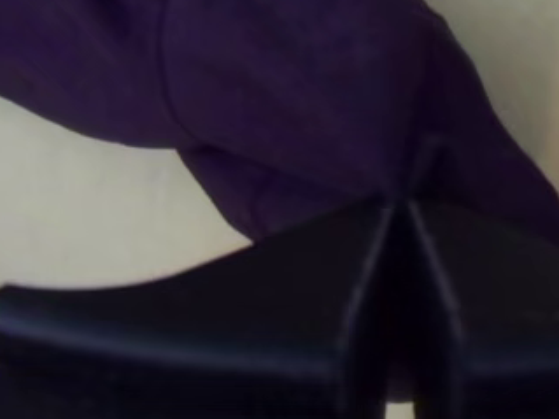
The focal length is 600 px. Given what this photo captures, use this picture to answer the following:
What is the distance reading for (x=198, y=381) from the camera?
0.044 meters

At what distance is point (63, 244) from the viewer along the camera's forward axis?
1.077ft

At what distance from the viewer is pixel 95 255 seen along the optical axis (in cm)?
31.9

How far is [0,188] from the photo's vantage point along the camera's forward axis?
347mm

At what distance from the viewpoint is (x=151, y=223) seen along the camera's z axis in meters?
0.300

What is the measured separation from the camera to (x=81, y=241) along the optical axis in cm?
32.2

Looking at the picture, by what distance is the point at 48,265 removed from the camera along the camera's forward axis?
337 millimetres

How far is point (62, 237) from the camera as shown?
32.8 centimetres

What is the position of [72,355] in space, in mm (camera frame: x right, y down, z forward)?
(-17, 12, 46)

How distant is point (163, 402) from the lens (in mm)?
46
